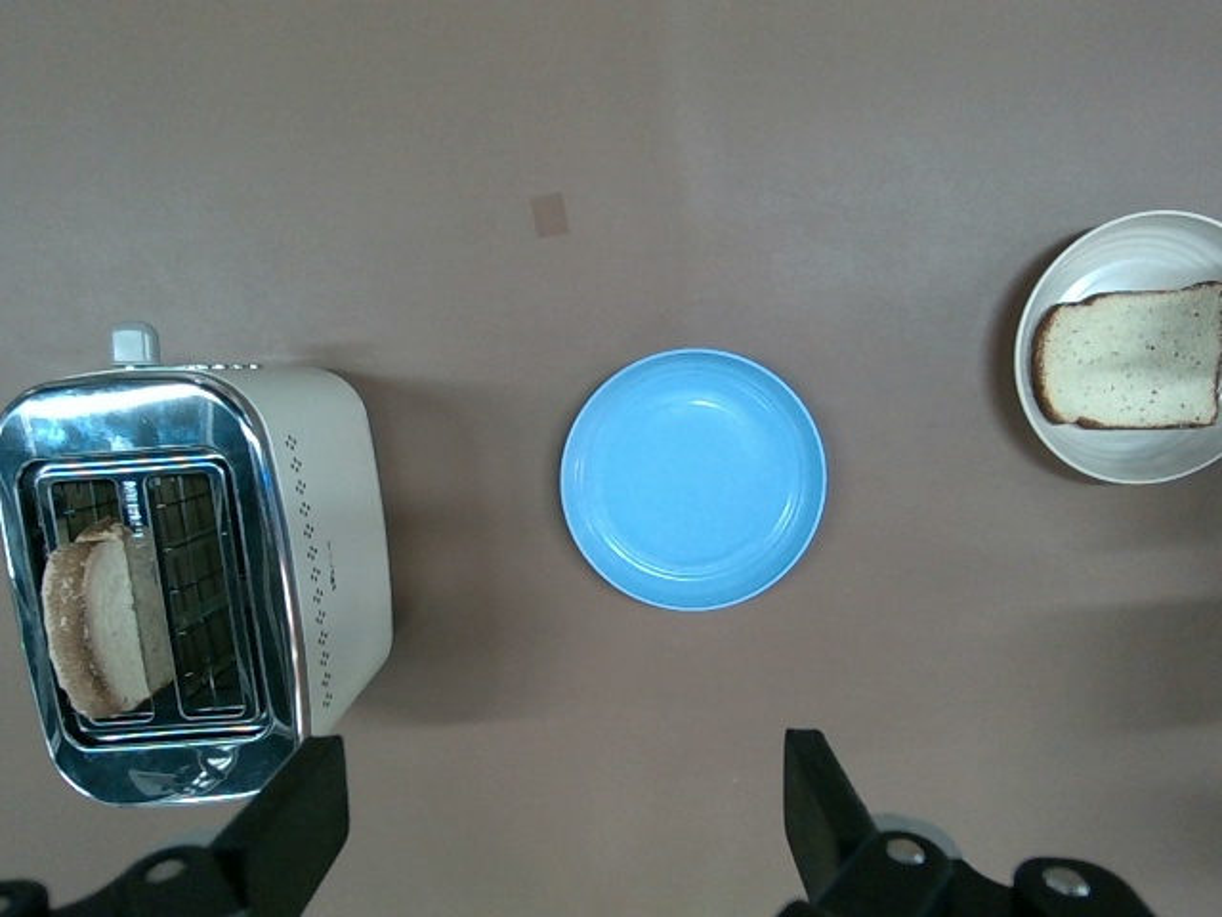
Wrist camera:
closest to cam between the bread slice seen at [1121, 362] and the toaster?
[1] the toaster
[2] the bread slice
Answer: 1
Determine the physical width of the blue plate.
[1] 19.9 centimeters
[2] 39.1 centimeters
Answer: 1
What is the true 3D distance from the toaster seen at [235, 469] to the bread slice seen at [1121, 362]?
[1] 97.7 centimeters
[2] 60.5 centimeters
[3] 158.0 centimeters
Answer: 2
